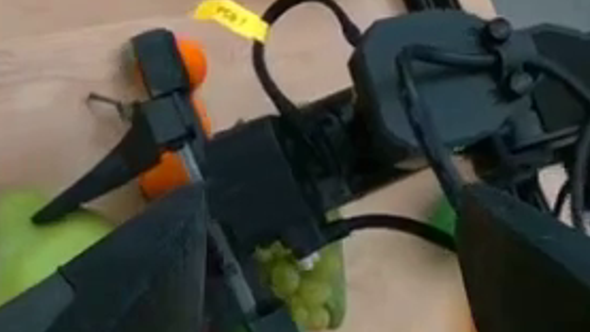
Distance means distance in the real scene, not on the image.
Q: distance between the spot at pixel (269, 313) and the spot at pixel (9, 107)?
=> 19.6 cm
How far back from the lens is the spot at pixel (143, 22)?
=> 47.6 cm
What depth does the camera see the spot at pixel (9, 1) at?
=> 41.1 cm
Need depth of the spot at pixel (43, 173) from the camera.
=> 39.9 cm
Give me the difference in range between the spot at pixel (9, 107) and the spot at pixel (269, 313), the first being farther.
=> 6.1 cm
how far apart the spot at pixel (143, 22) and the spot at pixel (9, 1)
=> 9.6 cm
